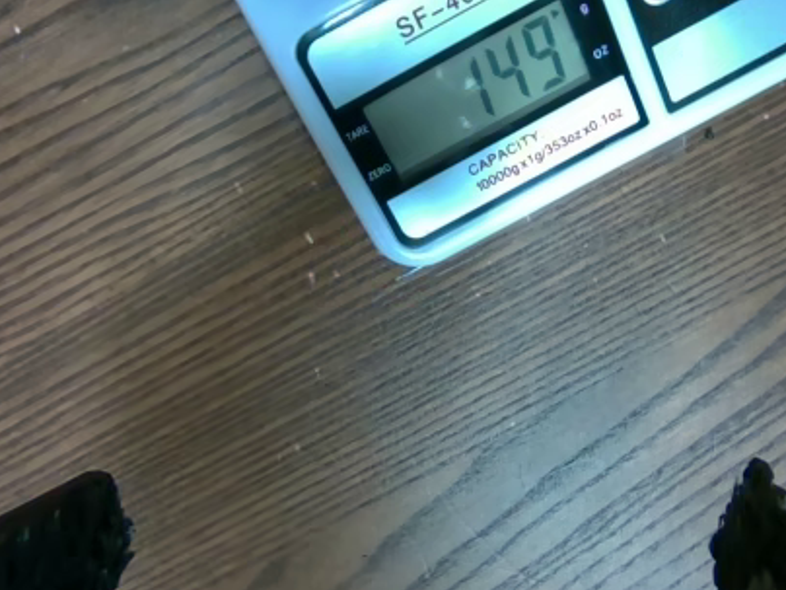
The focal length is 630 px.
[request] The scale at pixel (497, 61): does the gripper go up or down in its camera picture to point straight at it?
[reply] up
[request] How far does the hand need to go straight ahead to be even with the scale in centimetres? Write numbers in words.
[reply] eight centimetres
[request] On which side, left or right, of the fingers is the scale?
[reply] right
